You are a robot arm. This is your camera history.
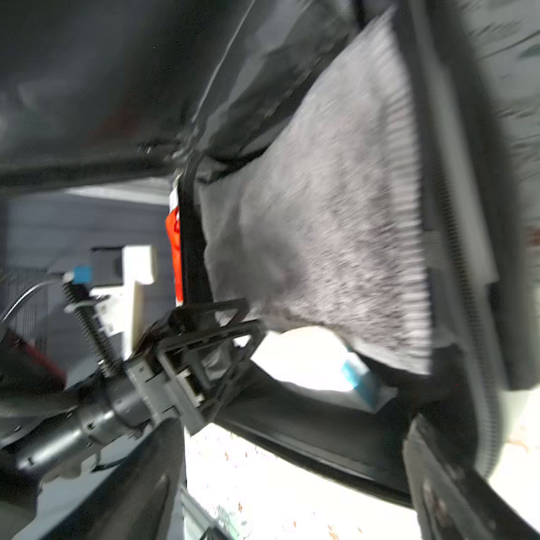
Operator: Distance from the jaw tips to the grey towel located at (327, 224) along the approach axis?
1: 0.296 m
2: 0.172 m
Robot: 2
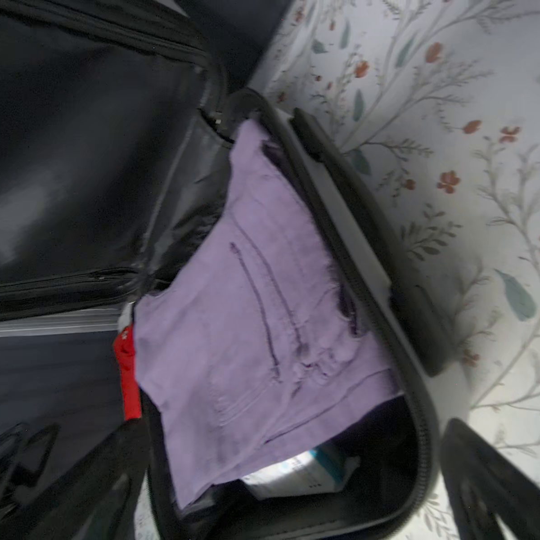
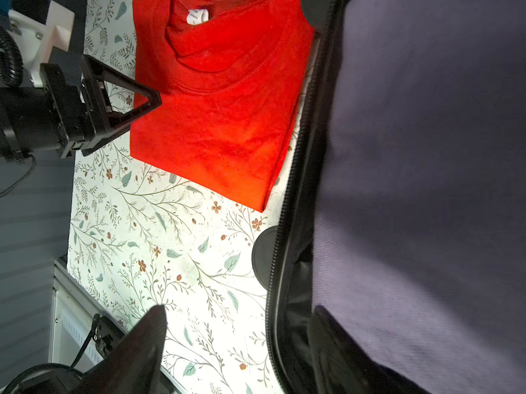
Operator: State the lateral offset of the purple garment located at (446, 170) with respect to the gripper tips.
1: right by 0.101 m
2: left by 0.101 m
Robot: 1
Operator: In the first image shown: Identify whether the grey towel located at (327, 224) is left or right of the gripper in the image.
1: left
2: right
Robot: 2
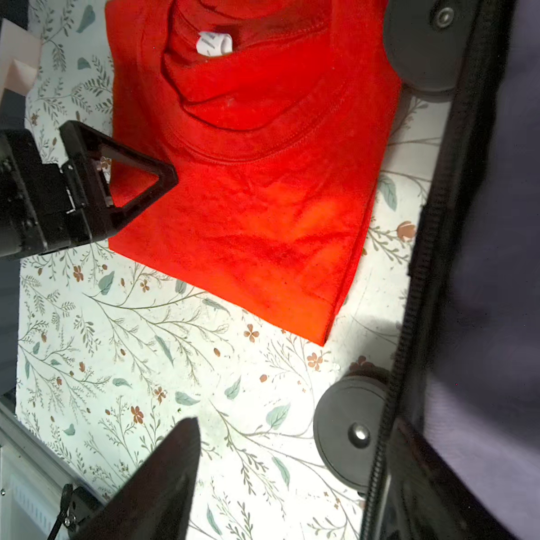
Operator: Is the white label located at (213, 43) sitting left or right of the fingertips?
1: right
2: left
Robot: 2
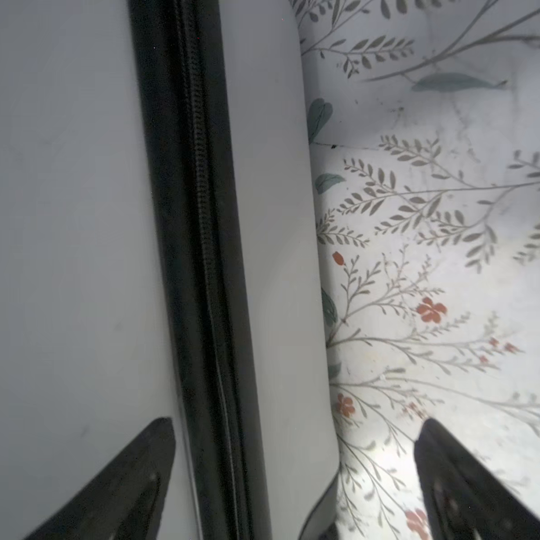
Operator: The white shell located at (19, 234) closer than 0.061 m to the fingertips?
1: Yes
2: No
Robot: 2
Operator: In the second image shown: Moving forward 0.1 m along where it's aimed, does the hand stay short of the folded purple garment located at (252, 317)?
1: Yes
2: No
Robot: 1
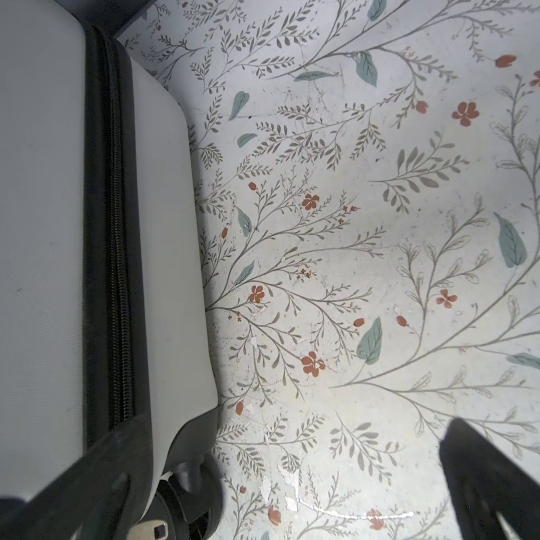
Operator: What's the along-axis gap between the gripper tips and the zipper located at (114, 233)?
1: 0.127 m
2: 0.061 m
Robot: 1
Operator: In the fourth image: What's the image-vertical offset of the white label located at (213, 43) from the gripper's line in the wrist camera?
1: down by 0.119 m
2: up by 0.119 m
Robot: 2
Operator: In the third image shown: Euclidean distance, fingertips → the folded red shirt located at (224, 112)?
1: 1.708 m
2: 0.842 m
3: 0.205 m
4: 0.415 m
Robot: 3
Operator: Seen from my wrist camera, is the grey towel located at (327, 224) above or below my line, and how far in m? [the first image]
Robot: Up by 0.003 m.
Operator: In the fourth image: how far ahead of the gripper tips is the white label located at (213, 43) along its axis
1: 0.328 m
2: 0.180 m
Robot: 2
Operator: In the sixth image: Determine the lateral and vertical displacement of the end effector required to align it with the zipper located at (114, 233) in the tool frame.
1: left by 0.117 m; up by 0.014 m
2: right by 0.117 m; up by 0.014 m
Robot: 1
